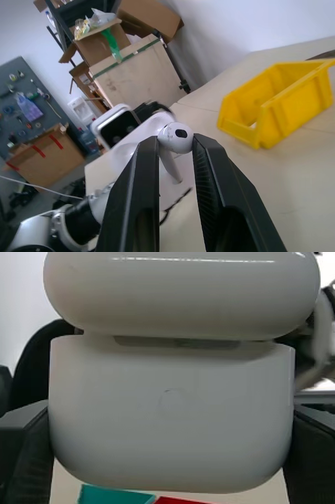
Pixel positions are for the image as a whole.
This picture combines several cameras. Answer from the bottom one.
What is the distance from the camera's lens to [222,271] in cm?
7.6

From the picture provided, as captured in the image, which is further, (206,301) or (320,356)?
(320,356)

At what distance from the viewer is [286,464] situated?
0.10 m

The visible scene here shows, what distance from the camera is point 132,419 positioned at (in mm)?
84

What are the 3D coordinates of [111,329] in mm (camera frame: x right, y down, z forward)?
(-11, -9, 82)

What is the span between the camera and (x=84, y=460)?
0.09 m

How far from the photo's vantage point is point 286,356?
90 millimetres

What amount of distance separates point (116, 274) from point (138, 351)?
0.056 ft

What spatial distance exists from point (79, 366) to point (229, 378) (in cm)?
2.9

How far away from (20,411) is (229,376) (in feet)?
0.14

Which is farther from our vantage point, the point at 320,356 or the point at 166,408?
the point at 320,356

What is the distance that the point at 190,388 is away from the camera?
0.280 ft

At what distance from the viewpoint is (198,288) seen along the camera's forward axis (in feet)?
0.25

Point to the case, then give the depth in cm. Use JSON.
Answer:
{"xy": [169, 413], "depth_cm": 8.5}

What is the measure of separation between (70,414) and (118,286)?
2.7 cm

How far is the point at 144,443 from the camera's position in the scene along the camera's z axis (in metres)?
0.08

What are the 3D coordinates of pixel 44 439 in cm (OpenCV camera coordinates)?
(-2.5, 1.3, 8.7)
